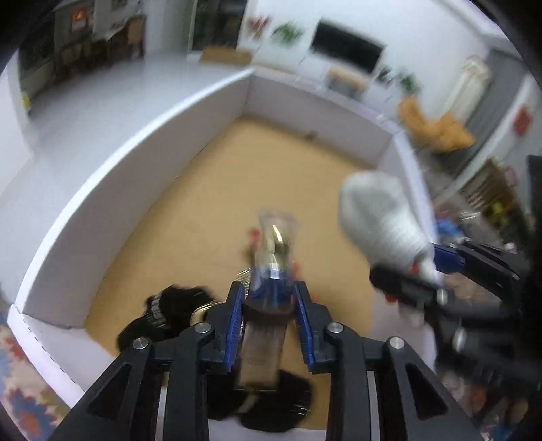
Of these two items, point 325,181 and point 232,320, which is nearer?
point 232,320

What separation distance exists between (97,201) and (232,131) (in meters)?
0.269

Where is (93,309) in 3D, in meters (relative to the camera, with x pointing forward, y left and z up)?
(0.149, 0.177, -0.077)

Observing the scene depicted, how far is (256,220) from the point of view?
247 millimetres

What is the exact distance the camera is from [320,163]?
1.100 feet

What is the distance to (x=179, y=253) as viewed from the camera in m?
0.205

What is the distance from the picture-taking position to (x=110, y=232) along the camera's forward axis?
16.4 centimetres

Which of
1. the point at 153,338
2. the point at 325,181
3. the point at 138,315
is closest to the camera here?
the point at 153,338

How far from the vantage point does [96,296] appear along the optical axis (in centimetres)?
15.7

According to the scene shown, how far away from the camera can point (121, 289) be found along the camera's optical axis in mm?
169

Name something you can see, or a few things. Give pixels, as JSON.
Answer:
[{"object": "little bottle", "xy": [276, 244]}]

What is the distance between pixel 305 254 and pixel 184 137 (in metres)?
0.209

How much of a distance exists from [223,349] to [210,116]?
0.984ft

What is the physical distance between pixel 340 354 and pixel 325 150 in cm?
37.1

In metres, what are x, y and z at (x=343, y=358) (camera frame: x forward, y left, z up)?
(0.060, -0.027, -0.043)

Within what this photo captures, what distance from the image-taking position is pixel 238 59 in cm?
184.0

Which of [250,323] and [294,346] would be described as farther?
[294,346]

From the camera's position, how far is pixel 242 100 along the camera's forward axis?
0.332 meters
